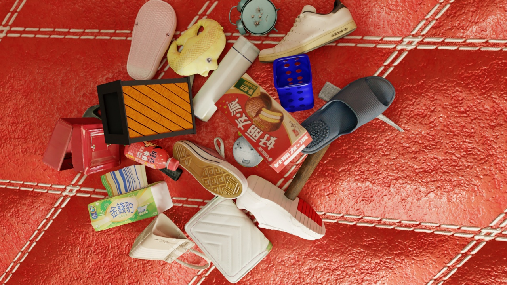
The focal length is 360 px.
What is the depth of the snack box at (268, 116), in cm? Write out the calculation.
Opposite edges: (229, 88), (296, 155)
Actual span across the line of sight ≈ 22.6 cm
Apparent span = √((296 - 229)² + (155 - 88)²) = 95 px
Depth = focal length × actual span / apparent span = 360 × 22.6 / 95 = 85.6 cm
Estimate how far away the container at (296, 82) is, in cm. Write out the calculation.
Opposite edges: (293, 55), (293, 111)
Actual span across the line of sight ≈ 13.3 cm
Apparent span = 111 - 55 = 56 px
Depth = focal length × actual span / apparent span = 360 × 13.3 / 56 = 85.5 cm
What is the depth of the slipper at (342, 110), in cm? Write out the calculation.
Opposite edges: (301, 151), (395, 95)
Actual span across the line of sight ≈ 24.9 cm
Apparent span = √((395 - 301)² + (151 - 95)²) = 109 px
Depth = focal length × actual span / apparent span = 360 × 24.9 / 109 = 82.2 cm
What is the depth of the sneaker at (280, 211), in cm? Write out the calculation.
Opposite edges: (244, 193), (323, 235)
Actual span across the line of sight ≈ 22.9 cm
Apparent span = √((323 - 244)² + (235 - 193)²) = 89 px
Depth = focal length × actual span / apparent span = 360 × 22.9 / 89 = 92.6 cm
